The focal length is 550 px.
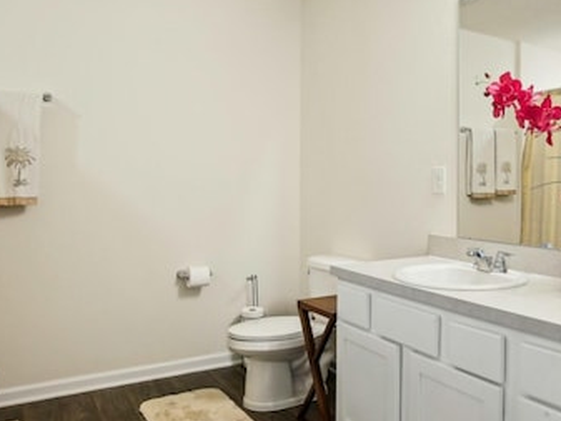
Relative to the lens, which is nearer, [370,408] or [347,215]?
[370,408]

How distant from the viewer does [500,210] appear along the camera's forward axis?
220 centimetres

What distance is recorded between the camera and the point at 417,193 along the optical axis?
2.64 m

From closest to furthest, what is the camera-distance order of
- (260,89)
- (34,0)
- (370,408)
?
(370,408)
(34,0)
(260,89)

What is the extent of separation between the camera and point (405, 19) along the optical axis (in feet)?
8.78

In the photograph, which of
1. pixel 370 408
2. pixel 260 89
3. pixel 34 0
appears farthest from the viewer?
pixel 260 89

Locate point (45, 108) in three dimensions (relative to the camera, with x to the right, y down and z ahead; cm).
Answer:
(-124, -55, 310)

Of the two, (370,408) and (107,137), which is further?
(107,137)

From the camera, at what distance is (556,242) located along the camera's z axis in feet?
6.36

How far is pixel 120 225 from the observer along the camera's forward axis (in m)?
3.29

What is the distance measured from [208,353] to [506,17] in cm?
257

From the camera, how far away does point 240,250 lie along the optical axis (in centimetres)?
359

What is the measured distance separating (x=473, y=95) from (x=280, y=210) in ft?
5.65

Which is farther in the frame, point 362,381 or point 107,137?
point 107,137

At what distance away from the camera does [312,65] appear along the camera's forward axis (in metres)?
3.57

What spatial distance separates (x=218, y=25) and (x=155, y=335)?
1.92 metres

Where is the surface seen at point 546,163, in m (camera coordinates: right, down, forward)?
(1.03, -0.18, 2.00)

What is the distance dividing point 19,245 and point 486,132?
243 cm

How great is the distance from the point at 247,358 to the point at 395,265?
1.04 metres

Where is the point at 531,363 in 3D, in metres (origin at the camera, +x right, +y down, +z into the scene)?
(0.68, 0.41, 1.43)

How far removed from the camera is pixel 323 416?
2.49 metres

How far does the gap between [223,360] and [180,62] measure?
6.07ft

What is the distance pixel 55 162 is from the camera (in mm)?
3142
